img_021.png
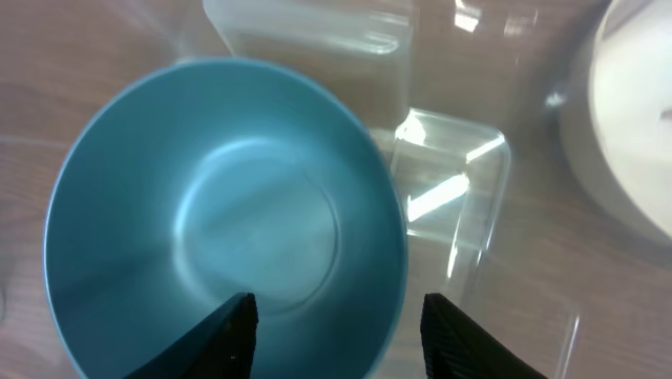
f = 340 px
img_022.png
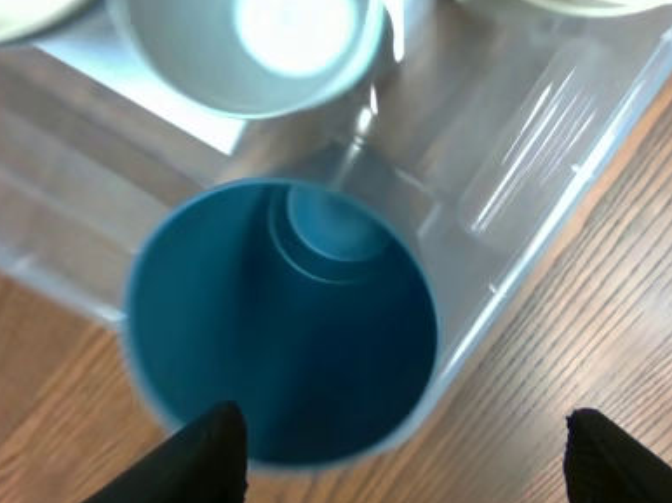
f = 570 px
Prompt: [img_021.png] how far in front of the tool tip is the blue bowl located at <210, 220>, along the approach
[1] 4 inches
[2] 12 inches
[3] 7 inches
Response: 1

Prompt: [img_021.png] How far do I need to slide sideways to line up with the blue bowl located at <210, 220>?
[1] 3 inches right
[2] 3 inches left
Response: 2

